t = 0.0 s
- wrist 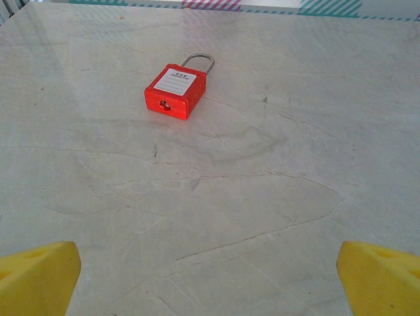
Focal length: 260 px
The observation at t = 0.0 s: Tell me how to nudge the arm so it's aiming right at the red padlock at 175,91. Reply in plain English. The planar move that aligns the end effector with the red padlock at 175,91 is 0.026 m to the left and 0.029 m up.
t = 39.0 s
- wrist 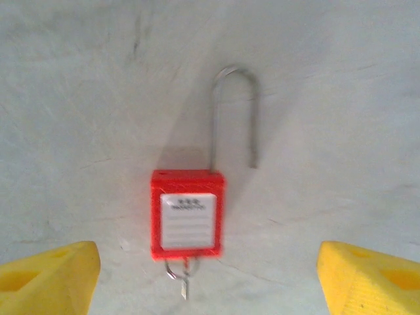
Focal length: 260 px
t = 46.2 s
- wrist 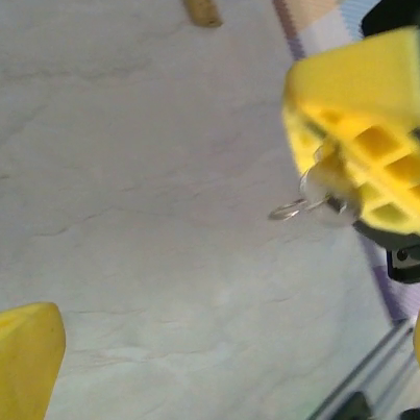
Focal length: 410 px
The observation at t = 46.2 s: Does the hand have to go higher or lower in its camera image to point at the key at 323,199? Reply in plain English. For the jaws to point directly at the key at 323,199, the camera frame direction is up.
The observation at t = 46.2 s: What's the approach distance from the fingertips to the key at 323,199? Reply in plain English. The approach-axis offset between the TCP and the key at 323,199 is 0.036 m.
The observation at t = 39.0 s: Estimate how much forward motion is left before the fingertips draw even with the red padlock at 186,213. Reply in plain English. The approach-axis offset between the TCP and the red padlock at 186,213 is 0.039 m.
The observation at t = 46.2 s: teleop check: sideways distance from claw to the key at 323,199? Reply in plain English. The sideways correction needed to align the end effector with the key at 323,199 is 0.025 m to the right.
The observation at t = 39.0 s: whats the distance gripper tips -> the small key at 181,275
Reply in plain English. The small key at 181,275 lies roughly 0.083 m from the fingertips.
